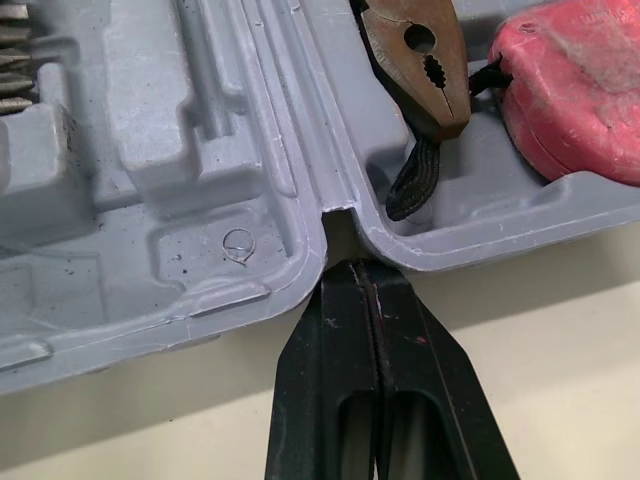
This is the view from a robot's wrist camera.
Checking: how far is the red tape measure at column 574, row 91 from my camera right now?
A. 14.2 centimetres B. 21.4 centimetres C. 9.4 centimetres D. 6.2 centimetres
C. 9.4 centimetres
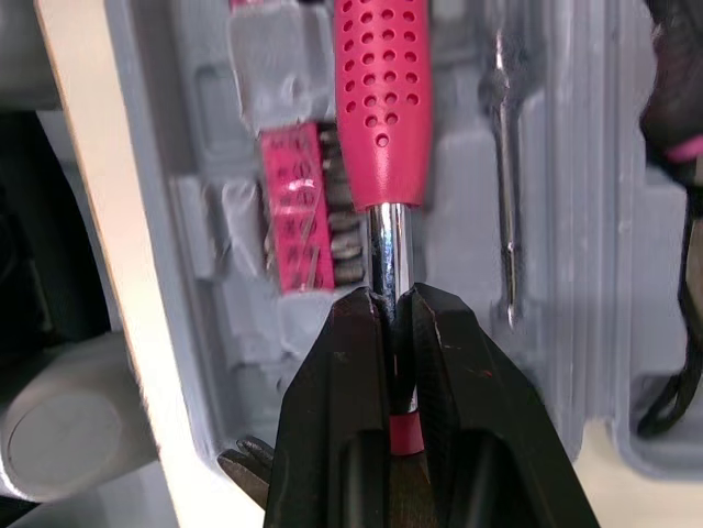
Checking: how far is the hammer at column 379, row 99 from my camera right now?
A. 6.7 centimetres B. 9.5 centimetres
B. 9.5 centimetres
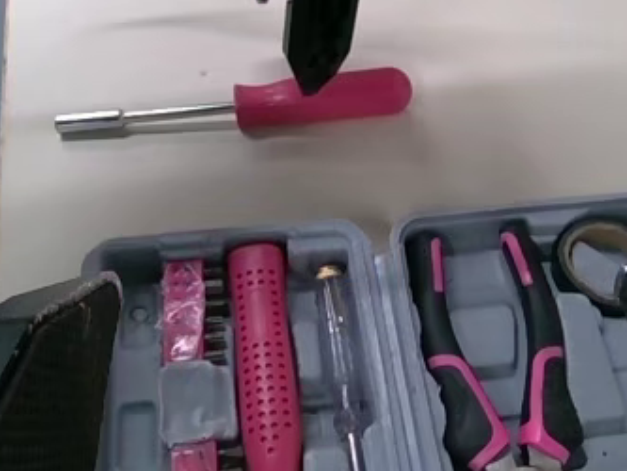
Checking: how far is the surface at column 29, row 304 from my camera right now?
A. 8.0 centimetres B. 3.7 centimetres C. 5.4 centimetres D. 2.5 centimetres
A. 8.0 centimetres
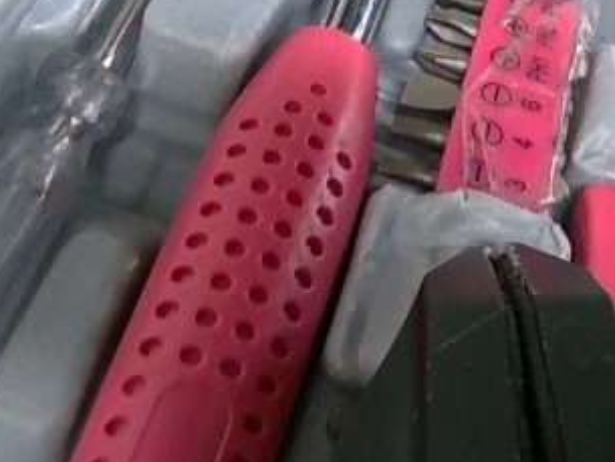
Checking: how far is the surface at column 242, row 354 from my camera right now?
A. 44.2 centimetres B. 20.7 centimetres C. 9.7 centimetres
C. 9.7 centimetres
